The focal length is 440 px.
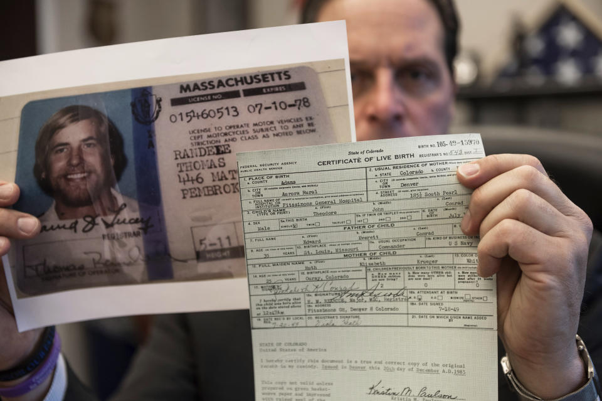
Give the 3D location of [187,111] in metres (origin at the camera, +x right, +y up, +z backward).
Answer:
(-0.13, 0.10, -0.52)

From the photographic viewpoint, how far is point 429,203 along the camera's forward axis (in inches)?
17.7

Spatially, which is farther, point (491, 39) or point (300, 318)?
point (491, 39)

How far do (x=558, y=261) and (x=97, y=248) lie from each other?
51 centimetres

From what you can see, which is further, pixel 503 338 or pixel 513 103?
pixel 513 103

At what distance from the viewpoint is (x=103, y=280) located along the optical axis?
555mm

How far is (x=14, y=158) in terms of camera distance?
53 centimetres

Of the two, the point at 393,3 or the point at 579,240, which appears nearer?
the point at 579,240

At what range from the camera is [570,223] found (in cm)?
44

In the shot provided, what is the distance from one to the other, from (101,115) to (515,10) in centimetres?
240

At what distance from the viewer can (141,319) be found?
63.1 inches

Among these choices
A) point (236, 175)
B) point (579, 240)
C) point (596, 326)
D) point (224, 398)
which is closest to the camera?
point (579, 240)

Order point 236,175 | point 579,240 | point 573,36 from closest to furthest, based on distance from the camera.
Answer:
1. point 579,240
2. point 236,175
3. point 573,36

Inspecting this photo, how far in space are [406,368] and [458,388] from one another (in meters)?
0.05

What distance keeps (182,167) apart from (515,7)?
237 cm

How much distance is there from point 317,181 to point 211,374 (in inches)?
23.4

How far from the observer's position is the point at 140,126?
53 centimetres

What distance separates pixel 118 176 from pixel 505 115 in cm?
227

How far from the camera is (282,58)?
50cm

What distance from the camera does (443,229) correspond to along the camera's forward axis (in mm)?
451

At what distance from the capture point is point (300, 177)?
0.46 meters

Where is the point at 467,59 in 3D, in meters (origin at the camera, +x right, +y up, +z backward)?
(0.89, 0.75, -2.36)

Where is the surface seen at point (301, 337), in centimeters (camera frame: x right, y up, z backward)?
(0, -15, -47)
